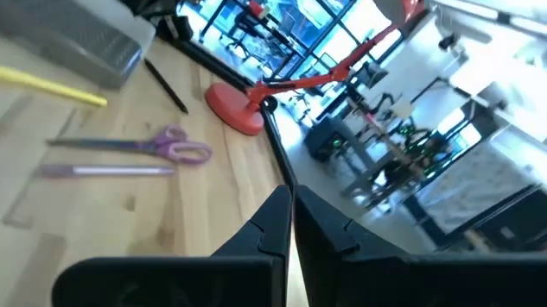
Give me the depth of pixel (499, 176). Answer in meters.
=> About 3.48 m.
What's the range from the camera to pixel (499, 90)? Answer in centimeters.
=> About 406 cm from the camera.
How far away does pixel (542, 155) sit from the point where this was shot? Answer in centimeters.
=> I'd estimate 351 cm.
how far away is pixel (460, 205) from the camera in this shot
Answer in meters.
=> The camera is 3.65 m from pixel (460, 205).
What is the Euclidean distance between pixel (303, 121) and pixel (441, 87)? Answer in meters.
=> About 2.19 m, straight-line.
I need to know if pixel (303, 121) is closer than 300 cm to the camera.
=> no
